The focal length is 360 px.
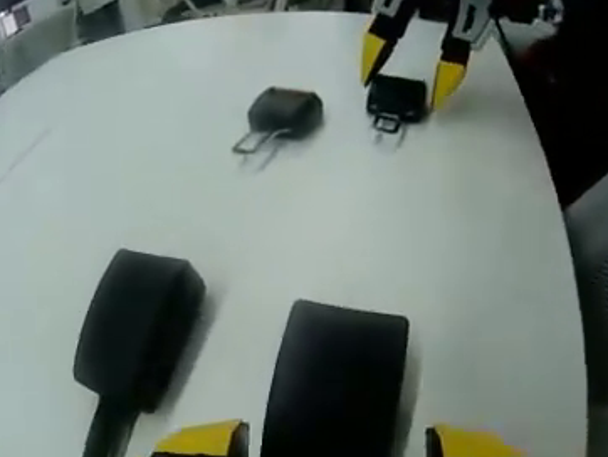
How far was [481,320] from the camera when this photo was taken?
160 millimetres

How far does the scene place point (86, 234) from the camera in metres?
0.224

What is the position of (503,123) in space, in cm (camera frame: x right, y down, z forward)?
(18.1, -10.1, 28.3)

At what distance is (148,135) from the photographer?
0.999ft

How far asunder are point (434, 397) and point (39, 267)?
26.6cm

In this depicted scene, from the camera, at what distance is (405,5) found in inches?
10.25

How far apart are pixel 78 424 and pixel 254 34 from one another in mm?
539

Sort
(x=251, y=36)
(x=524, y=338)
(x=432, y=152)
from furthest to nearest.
(x=251, y=36)
(x=432, y=152)
(x=524, y=338)

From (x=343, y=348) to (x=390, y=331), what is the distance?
0.019 metres

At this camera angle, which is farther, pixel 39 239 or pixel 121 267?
pixel 39 239

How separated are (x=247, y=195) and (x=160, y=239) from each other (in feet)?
0.209

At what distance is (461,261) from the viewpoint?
0.607 feet

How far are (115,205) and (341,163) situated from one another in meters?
0.170

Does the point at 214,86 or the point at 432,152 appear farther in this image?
the point at 214,86

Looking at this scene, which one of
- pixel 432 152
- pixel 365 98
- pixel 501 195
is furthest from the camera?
pixel 365 98

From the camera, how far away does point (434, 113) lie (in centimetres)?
29.4

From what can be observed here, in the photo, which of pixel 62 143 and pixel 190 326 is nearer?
pixel 190 326

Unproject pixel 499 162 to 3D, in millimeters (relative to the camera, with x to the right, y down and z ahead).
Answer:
(150, -54, 244)

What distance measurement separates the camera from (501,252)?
0.186 meters

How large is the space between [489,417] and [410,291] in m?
0.076

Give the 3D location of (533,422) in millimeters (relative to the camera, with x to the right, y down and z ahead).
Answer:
(104, 87, 120)

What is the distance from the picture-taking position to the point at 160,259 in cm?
16.6

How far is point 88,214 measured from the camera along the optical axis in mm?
239
